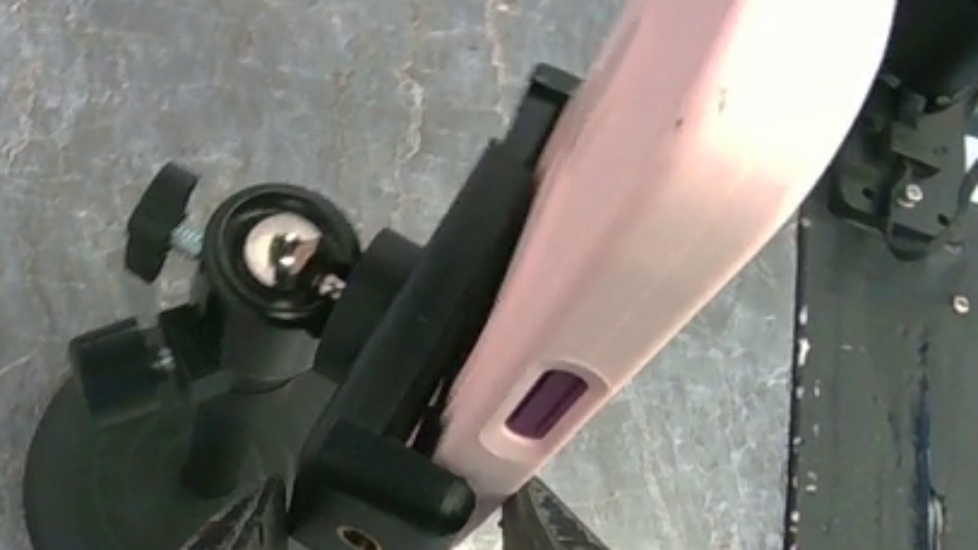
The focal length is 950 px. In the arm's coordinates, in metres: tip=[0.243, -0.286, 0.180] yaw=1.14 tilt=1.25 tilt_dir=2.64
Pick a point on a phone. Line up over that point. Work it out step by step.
Phone: pixel (719, 99)
Going straight down, the gripper lands at: (394, 498)
Gap right in the picture ≈ 0.010 m
Gap up in the picture ≈ 0.014 m
Picture right, in the arm's axes = (cos(yaw), sin(yaw)) = (cos(1.14), sin(1.14)) = (0.418, 0.909)
Picture up, in the arm's axes = (-sin(yaw), cos(yaw)) = (-0.909, 0.418)
Move = gap right × picture right + gap up × picture up = 0.010 × (0.418, 0.909) + 0.014 × (-0.909, 0.418) = (-0.009, 0.015) m
Goal = tip + move = (0.243, -0.286) + (-0.009, 0.015) = (0.234, -0.271) m
Length of the move = √((-0.009)² + 0.015²) = 0.017 m
Lined up before the move (within 0.02 m)? 0.017 < 0.02, so yes
